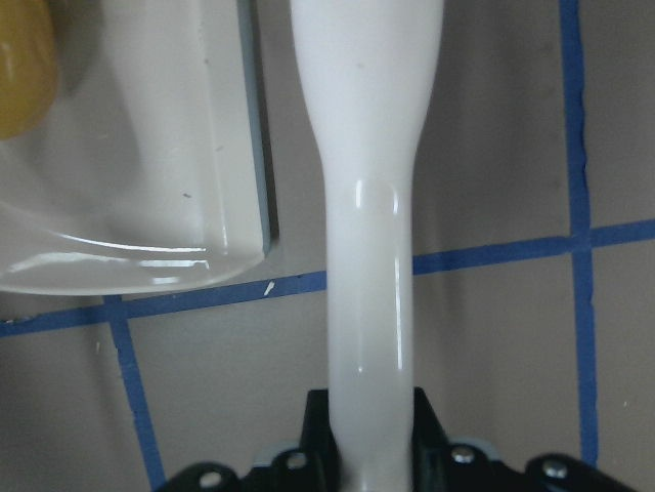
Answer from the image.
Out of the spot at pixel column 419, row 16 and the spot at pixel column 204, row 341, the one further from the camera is the spot at pixel column 204, row 341.
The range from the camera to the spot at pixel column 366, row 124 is 4.5 in.
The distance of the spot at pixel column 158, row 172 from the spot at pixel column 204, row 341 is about 3.5 in.
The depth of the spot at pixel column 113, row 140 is 9.0 in.
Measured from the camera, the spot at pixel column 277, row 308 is 9.7 in away.
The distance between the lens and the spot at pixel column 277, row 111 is 8.9 in.
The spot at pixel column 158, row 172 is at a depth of 9.0 in.
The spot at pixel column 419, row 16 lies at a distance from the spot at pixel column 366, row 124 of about 1.1 in.
